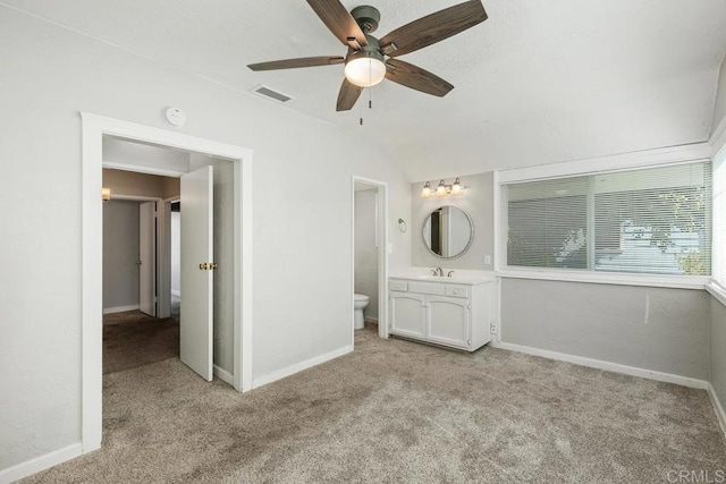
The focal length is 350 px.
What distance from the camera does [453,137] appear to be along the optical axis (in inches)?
150

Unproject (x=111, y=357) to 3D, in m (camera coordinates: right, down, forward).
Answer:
(-2.65, 1.22, 3.67)

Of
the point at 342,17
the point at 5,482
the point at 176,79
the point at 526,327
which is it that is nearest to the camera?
the point at 342,17

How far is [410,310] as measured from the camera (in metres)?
4.20

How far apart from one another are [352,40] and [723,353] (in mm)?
3171

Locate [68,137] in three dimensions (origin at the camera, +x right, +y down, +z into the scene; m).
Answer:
(-1.71, -0.61, 2.02)

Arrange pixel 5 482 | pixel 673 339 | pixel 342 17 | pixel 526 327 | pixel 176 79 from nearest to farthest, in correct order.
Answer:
pixel 342 17, pixel 5 482, pixel 176 79, pixel 673 339, pixel 526 327

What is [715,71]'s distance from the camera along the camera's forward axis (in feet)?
7.88

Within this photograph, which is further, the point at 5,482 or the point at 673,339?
the point at 673,339

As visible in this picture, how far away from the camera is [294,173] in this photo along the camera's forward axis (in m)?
3.26

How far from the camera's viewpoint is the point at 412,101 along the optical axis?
304cm

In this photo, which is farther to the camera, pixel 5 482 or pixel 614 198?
pixel 614 198

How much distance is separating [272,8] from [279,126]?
133 centimetres

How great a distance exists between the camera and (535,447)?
6.86 feet

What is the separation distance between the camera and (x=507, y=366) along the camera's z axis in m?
3.42

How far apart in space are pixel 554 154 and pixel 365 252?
114 inches

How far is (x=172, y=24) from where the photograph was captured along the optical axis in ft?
6.56

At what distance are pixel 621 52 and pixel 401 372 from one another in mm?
2949

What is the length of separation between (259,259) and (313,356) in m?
1.17

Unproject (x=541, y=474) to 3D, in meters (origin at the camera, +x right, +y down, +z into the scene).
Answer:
(0.95, 1.24, 1.85)

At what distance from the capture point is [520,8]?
5.99 ft

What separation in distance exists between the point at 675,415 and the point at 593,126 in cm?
237

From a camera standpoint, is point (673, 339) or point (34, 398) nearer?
point (34, 398)
